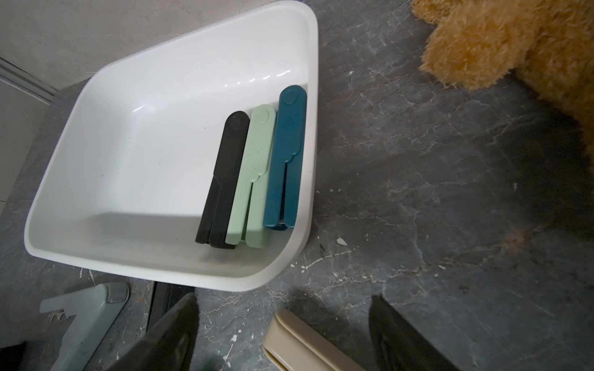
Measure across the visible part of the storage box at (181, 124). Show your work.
Physical size: about 24.4 cm
Opposite edges: (160, 281), (195, 31)
Apparent size = sqrt((195 - 160)^2 + (281 - 31)^2) = 252 px
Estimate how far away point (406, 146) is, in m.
0.20
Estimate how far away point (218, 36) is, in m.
0.23
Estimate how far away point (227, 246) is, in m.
0.20
